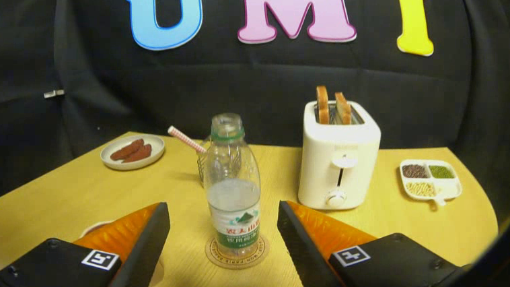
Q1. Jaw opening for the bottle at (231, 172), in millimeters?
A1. 52 mm

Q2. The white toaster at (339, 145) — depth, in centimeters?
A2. 26.3 cm

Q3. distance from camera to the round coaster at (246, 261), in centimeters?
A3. 21.9 cm

